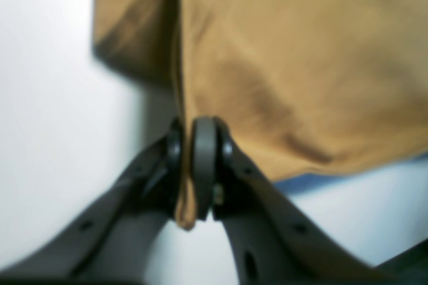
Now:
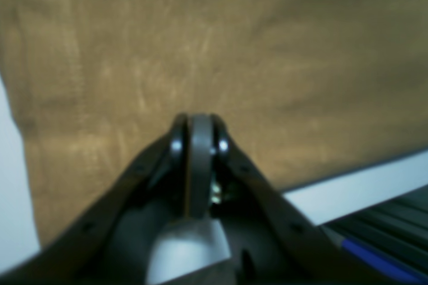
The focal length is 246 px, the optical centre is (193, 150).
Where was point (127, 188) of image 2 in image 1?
on the gripper
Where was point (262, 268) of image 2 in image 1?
on the gripper
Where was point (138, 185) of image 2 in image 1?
on the gripper
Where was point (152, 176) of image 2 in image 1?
on the gripper
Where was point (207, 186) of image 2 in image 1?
on the gripper
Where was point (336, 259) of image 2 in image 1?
on the gripper
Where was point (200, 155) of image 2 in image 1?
moved
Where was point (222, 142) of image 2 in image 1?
on the gripper
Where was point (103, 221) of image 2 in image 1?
on the gripper
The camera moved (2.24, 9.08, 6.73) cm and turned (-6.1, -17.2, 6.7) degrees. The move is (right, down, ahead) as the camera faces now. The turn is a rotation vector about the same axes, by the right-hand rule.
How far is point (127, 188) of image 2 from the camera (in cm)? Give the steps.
Match in image 1: it moves with the camera, so can't triangulate
Estimated depth: about 7.8 cm
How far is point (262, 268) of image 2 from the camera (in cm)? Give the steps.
Match in image 1: it moves with the camera, so can't triangulate
Estimated depth: about 6.8 cm
